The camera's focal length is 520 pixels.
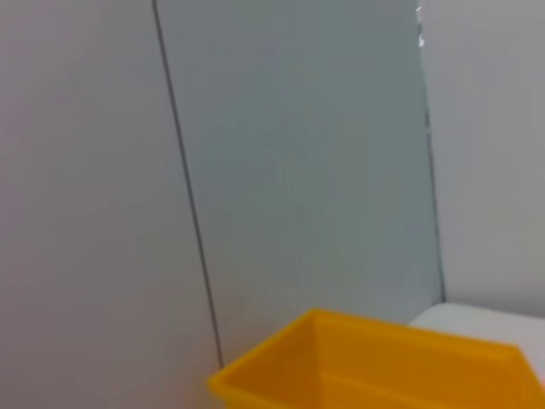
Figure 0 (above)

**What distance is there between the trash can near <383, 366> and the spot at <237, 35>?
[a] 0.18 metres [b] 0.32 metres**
[b]

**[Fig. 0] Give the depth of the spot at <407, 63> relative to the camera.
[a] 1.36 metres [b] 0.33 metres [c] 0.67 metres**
[c]

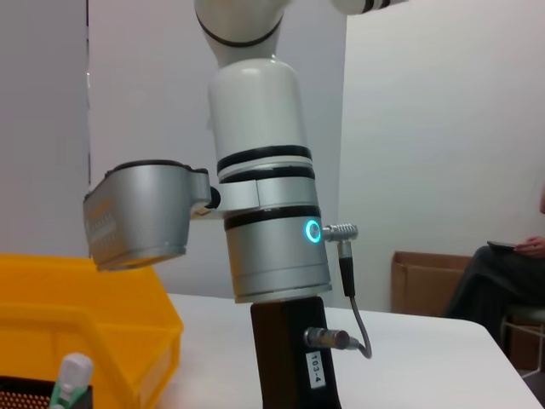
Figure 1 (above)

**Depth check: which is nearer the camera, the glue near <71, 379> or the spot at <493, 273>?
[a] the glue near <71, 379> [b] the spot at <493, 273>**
[a]

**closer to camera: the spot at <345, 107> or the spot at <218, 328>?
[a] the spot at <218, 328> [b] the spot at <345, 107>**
[a]

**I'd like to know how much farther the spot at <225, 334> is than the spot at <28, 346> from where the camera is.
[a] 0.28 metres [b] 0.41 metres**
[a]

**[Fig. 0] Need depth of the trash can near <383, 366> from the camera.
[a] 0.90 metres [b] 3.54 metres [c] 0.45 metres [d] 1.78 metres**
[c]

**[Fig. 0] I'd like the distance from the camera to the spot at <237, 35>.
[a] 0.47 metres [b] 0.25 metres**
[a]

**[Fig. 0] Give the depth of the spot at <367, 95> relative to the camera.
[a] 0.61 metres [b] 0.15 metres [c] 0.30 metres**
[a]

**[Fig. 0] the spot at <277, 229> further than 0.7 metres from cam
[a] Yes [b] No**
[b]

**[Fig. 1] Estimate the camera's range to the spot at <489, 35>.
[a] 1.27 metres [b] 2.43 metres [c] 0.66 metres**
[b]

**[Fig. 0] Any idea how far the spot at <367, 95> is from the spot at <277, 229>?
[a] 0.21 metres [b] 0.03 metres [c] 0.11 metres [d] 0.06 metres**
[a]

